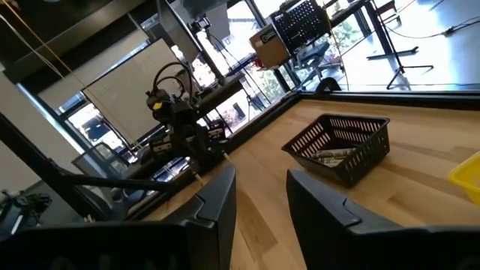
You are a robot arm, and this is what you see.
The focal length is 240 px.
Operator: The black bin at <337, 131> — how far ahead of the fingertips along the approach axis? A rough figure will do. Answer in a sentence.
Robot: The gripper's remaining advance to be level with the black bin at <337, 131> is 33 centimetres.
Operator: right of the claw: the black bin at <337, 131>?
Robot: Yes
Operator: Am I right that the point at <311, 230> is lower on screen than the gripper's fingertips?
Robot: Yes.
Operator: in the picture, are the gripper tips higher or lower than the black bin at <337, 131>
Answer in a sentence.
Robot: In the picture, the gripper tips appear lower than the black bin at <337, 131>.
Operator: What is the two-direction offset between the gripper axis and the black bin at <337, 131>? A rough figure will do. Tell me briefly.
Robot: Shift 16 centimetres right and 9 centimetres down.
